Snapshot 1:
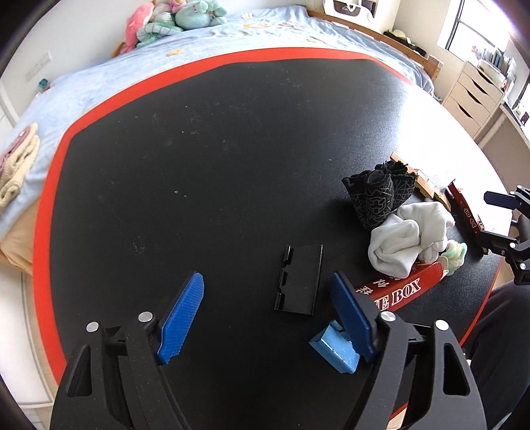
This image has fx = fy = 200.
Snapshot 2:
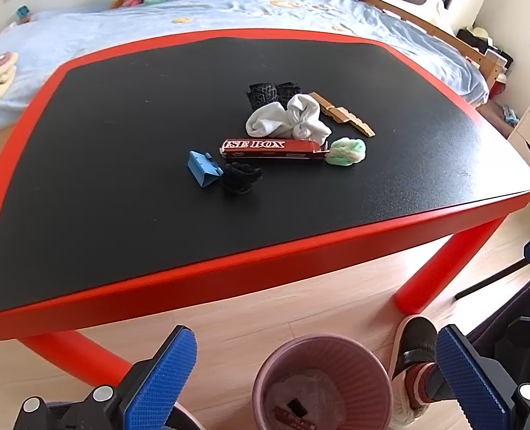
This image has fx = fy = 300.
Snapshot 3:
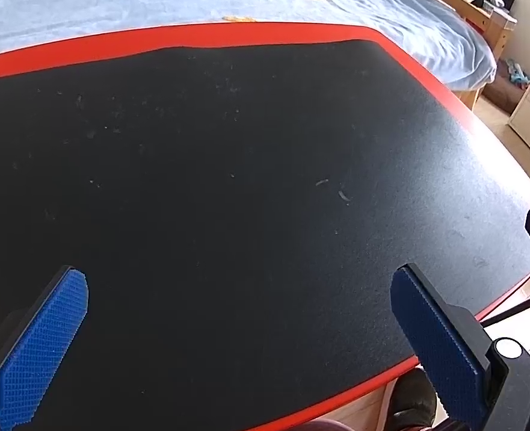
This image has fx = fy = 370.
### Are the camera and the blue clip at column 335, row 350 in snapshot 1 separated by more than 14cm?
Nope

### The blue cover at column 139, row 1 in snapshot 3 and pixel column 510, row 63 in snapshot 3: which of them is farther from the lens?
Pixel column 510, row 63 in snapshot 3

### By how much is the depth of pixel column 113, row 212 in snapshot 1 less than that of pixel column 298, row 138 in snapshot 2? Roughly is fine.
12cm

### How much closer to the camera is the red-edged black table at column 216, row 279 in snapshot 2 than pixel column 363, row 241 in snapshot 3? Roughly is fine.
12cm

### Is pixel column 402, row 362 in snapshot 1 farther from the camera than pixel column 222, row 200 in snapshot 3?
Nope

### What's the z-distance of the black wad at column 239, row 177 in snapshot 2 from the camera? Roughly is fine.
About 22cm

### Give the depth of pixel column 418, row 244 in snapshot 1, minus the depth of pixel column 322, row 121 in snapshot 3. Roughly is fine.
-31cm

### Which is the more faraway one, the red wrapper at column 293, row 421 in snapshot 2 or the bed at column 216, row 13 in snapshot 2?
The bed

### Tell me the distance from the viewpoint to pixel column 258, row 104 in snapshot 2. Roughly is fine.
About 28cm

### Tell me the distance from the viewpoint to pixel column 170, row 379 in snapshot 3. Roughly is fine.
About 22cm

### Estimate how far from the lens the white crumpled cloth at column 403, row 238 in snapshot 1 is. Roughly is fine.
About 10cm

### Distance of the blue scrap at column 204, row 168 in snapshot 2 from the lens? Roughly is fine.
About 23cm

